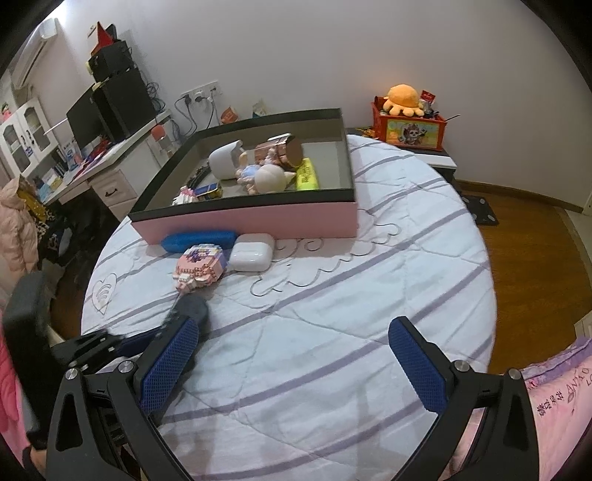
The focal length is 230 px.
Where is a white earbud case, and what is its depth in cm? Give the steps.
Position in the image: (249, 255)
Endpoints: (231, 252), (273, 253)
Size in pixels = sqrt((273 - 231)**2 + (253 - 252)**2) = 42 px
Physical size ~ 4.2 cm
Distance = focal length * physical size / size in pixels = 230 * 4.2 / 42 = 23.0 cm
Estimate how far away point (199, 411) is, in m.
0.144
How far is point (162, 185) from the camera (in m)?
0.307
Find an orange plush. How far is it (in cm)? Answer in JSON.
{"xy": [404, 98], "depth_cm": 71.6}
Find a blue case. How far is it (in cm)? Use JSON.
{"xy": [199, 238], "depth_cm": 24.0}
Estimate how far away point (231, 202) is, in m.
0.211
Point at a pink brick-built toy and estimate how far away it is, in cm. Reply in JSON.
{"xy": [201, 268], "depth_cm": 20.5}
